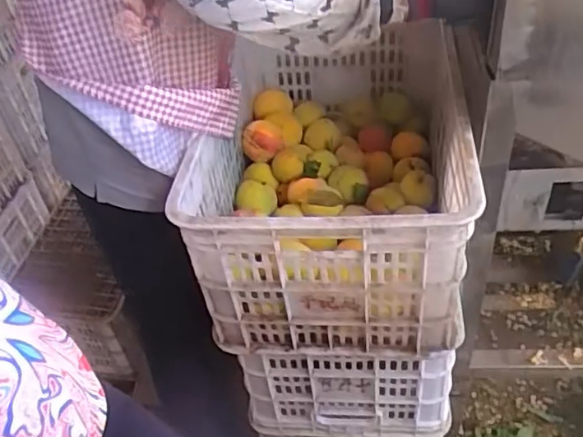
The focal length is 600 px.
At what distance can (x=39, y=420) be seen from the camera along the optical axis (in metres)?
0.291

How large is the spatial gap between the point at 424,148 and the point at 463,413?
31.36 inches

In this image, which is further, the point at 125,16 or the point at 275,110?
the point at 275,110

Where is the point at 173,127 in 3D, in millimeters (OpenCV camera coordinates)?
(-143, -110, 731)

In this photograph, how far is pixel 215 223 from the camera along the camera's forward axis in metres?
0.662

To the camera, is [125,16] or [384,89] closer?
[125,16]

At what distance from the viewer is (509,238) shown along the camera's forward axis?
1.475 meters

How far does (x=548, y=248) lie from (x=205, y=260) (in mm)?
965

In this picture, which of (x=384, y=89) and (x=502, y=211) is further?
(x=384, y=89)

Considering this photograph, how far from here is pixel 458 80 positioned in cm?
97.5

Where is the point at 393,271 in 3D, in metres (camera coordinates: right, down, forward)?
(0.119, 0.062, 0.702)

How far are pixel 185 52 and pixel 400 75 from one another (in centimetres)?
45.2

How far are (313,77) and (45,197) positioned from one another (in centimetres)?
110.6

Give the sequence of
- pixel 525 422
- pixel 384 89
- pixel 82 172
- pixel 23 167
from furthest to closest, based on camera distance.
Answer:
pixel 23 167 → pixel 525 422 → pixel 384 89 → pixel 82 172

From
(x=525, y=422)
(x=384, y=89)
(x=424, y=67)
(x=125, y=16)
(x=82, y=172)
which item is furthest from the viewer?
(x=525, y=422)

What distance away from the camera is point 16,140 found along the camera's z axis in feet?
5.613

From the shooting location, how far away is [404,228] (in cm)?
63.9

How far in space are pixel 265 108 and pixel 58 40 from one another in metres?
0.373

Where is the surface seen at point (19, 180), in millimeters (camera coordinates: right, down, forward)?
(-772, -108, 1707)

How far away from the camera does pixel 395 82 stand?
1058mm

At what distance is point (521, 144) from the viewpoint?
1244mm

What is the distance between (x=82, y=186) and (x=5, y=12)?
108.7cm

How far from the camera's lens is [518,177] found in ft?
2.652
